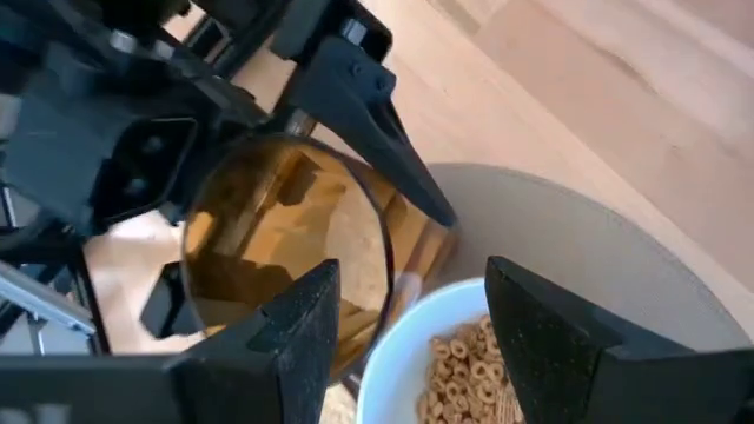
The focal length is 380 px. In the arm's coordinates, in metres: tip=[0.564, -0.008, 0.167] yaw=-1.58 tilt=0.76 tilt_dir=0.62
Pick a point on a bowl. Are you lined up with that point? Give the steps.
Bowl: pixel (454, 305)
Going straight down, the gripper lands at: (511, 287)
Error right in the picture ≈ -0.023 m
Error up in the picture ≈ -0.010 m
Picture right, in the arm's axes = (cos(yaw), sin(yaw)) = (cos(-1.58), sin(-1.58)) = (-0.009, -1.000)
Picture up, in the arm's axes = (-sin(yaw), cos(yaw)) = (1.000, -0.009)
Move = error right × picture right + error up × picture up = -0.023 × (-0.009, -1.000) + (-0.010) × (1.000, -0.009) = (-0.010, 0.023) m
Goal = tip + move = (0.564, -0.008) + (-0.010, 0.023) = (0.554, 0.015) m
Distance to move = √((-0.010)² + 0.023²) = 0.025 m
Lined up (within 0.02 m)? 0.025 ≥ 0.02, so no
